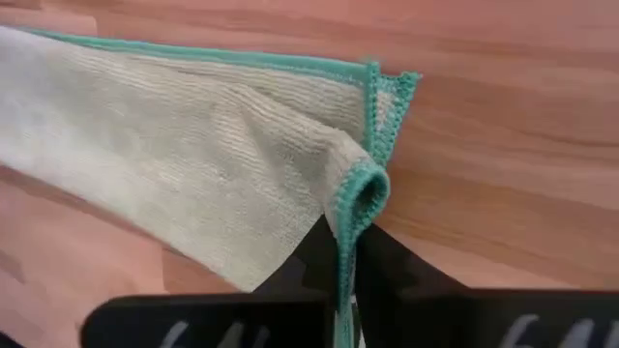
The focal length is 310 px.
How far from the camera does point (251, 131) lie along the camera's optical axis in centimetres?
14.9

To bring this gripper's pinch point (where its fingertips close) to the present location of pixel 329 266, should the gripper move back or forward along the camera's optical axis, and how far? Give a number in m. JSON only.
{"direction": "back", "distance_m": 0.040}

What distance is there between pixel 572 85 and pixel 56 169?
0.971 ft

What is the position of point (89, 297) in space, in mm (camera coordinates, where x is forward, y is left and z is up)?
(269, 197, -106)

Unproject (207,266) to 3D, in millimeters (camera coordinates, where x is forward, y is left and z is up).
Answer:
(191, 66, -56)

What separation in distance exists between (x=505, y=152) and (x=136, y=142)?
191 millimetres

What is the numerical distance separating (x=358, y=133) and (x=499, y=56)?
57 millimetres

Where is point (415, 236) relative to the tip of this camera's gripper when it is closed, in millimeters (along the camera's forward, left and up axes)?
(31, -34, -9)

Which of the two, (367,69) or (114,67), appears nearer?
(367,69)

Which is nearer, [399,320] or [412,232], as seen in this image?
[399,320]

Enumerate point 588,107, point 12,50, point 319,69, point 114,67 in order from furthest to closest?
point 12,50, point 114,67, point 319,69, point 588,107

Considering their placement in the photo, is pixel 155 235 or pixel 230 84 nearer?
pixel 230 84

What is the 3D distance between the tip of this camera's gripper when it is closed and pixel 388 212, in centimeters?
3.9

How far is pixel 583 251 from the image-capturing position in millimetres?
116

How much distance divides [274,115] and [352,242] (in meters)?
0.07

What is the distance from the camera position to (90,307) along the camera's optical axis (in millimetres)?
274

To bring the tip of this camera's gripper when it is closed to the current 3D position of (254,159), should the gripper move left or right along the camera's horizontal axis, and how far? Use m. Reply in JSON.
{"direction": "left", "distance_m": 0.040}

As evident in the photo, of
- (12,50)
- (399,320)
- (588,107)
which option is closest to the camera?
(399,320)

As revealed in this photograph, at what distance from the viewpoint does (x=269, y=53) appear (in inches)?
5.60

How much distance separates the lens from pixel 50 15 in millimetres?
192

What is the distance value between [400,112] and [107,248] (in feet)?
0.78

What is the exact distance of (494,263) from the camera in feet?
0.43

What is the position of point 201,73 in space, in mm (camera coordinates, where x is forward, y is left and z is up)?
(157, 58, 51)

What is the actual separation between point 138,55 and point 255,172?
9.5cm

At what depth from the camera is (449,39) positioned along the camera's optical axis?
0.375 ft

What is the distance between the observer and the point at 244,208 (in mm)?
165

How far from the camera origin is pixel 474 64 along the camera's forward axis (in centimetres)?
11.3
